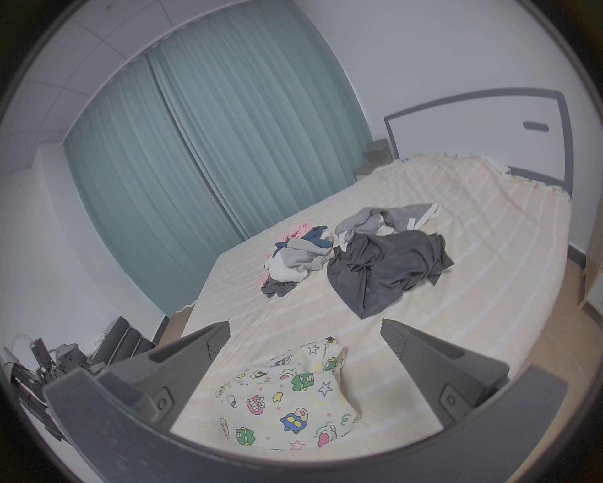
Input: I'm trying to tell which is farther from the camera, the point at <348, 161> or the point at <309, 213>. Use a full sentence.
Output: Between the point at <348, 161> and the point at <309, 213>, the greater distance from the camera belongs to the point at <348, 161>.
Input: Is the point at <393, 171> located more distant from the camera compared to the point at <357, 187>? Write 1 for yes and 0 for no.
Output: 0
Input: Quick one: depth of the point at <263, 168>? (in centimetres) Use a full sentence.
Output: Along the camera's viewing axis, the point at <263, 168> is 144 cm out.
